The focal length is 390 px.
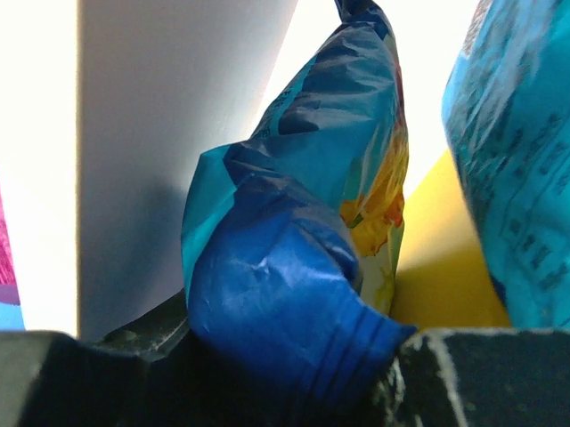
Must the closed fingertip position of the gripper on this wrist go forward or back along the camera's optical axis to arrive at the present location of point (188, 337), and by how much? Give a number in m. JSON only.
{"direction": "back", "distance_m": 0.075}

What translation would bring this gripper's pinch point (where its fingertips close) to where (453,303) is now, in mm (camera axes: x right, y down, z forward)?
(77, 16, 8)

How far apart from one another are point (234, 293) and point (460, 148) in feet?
0.394

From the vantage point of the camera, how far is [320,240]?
0.221 feet

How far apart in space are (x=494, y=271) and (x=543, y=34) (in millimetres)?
66

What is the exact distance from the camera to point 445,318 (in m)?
0.156

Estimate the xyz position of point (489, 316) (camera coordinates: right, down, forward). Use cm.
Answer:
(6.8, 3.5, 13.2)

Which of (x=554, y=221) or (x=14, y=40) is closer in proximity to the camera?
(x=14, y=40)

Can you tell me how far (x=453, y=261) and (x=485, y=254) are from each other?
4.9 centimetres

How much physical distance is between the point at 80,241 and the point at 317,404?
0.158ft

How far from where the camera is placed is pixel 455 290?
160 mm

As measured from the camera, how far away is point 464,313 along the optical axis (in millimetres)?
146

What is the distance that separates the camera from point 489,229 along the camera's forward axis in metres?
0.124

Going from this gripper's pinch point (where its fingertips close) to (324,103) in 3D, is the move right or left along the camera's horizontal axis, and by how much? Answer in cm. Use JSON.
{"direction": "right", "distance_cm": 2.0}

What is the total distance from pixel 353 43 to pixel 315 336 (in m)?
0.095

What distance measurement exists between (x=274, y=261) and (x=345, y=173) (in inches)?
1.33

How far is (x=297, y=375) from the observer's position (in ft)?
0.216

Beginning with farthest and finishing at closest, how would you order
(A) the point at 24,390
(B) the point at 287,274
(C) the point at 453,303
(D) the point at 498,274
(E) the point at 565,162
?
(C) the point at 453,303 > (D) the point at 498,274 > (E) the point at 565,162 > (B) the point at 287,274 > (A) the point at 24,390

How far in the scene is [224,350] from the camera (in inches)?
2.71

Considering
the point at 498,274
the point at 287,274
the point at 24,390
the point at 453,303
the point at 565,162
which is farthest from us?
the point at 453,303

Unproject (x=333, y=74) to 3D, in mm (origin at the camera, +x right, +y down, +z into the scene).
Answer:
(13, -39, 110)

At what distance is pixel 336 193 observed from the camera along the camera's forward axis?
0.284ft

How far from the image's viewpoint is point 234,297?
0.066m

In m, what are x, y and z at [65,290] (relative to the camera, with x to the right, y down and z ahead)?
(-0.039, 0.014, 0.065)

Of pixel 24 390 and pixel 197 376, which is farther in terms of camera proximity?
pixel 197 376

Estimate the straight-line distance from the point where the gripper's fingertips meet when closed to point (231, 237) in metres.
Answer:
0.081

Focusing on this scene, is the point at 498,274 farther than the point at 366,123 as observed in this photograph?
Yes
